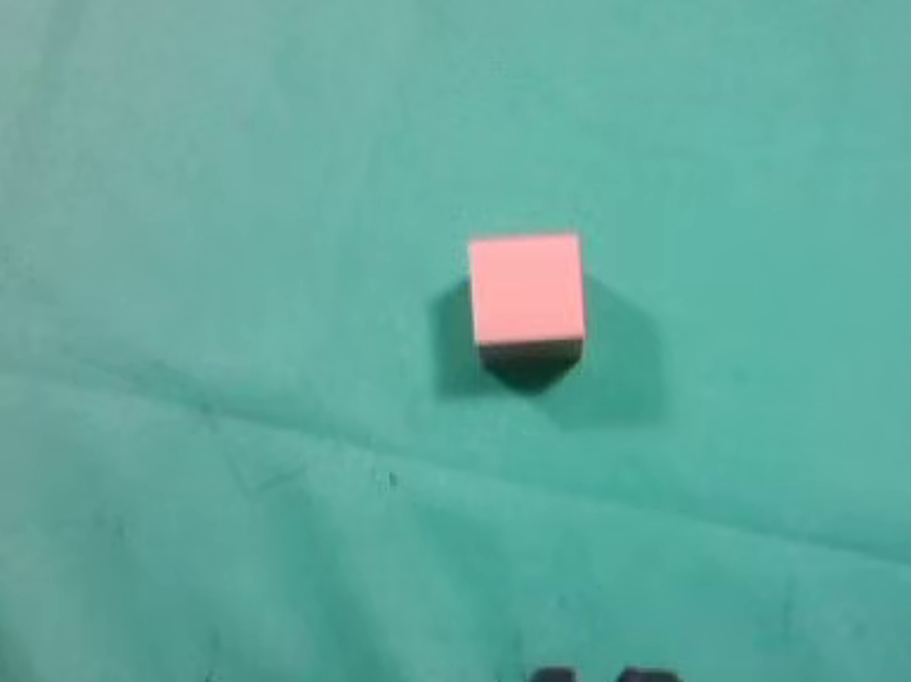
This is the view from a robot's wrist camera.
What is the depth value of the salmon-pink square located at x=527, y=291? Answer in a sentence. The salmon-pink square located at x=527, y=291 is at a depth of 32.3 cm.
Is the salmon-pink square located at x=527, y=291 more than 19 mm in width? Yes
